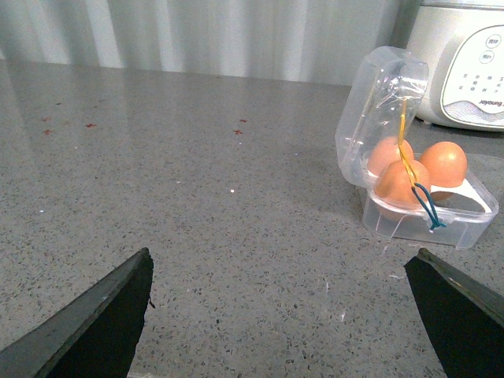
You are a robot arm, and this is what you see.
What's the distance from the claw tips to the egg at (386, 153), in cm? 20.9
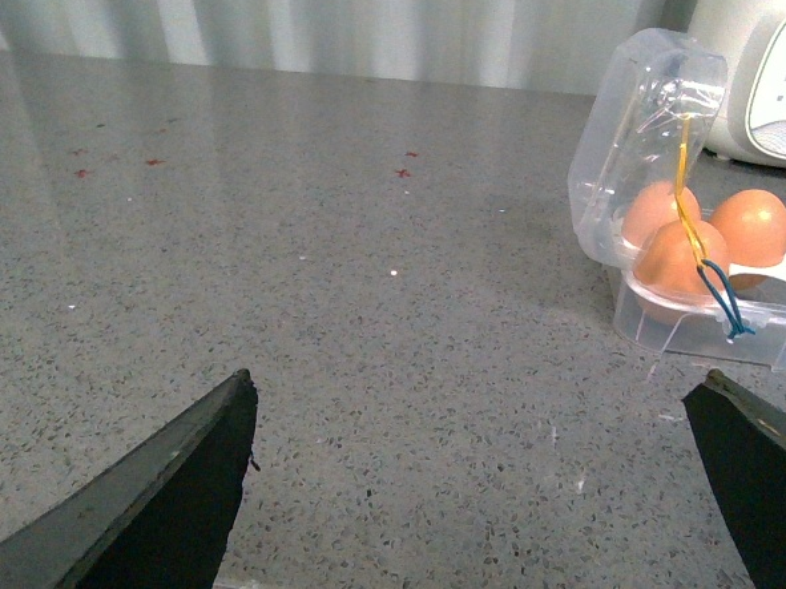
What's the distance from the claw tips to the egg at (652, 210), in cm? 20.6
